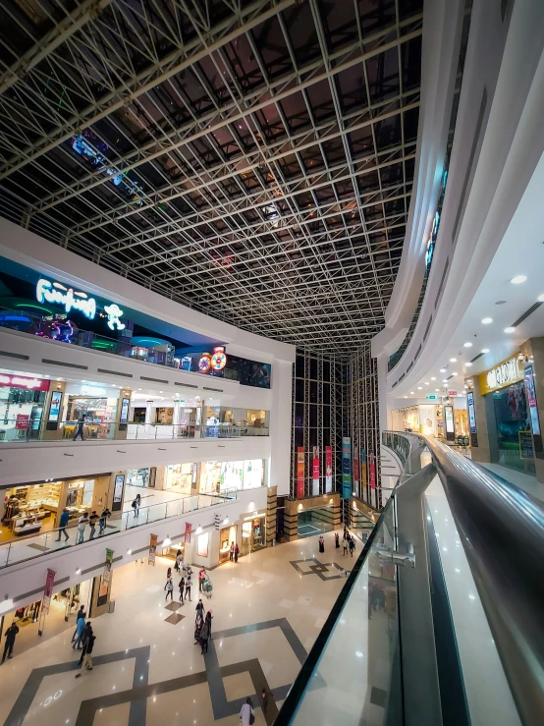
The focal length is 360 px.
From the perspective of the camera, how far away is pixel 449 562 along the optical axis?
12.4ft

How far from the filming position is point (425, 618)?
213cm

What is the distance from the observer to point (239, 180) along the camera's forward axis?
12.9m

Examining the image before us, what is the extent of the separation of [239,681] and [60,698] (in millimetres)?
4926

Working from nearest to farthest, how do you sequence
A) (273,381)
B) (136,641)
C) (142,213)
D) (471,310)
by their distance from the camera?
(471,310), (136,641), (142,213), (273,381)

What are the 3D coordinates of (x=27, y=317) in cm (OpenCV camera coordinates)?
(-865, -160, 1255)

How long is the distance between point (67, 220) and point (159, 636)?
16803 millimetres

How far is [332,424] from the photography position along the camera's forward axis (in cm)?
3344

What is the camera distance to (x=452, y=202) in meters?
7.42

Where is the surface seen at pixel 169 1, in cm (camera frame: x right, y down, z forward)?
(-221, -777, 764)

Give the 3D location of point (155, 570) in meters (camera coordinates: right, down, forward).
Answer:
(-6.19, 11.02, 18.89)

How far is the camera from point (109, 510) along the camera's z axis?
16.4m

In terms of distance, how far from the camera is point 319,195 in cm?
1359

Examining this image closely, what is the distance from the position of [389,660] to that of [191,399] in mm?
22131

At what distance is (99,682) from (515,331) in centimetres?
1466

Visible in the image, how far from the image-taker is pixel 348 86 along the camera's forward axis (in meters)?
9.30

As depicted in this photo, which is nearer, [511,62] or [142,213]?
[511,62]

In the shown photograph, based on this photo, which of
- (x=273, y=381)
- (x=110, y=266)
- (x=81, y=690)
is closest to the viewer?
(x=81, y=690)

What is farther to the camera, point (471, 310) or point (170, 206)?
point (170, 206)

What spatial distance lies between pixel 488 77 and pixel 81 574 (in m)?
16.0

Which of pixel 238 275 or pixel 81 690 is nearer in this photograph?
pixel 81 690

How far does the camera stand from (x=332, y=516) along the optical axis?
30469 millimetres

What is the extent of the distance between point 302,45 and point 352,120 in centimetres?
244
